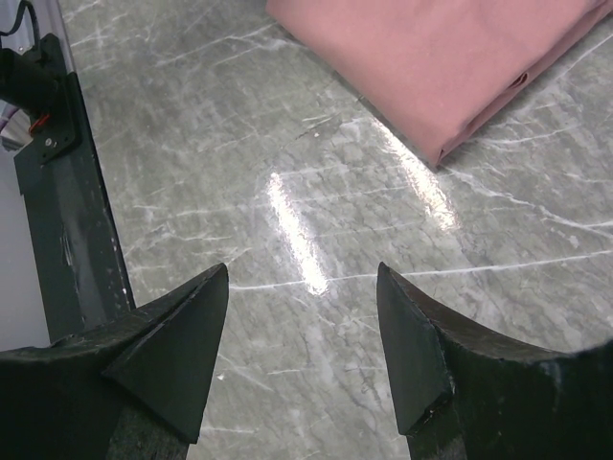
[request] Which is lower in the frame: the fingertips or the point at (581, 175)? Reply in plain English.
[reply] In the frame, the fingertips appear lower than the point at (581, 175).
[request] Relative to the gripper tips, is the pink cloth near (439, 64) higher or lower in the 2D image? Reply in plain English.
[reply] In the 2D image, the pink cloth near (439, 64) appears higher than the gripper tips.
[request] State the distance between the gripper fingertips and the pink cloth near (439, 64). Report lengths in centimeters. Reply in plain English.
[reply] approx 25.1 cm
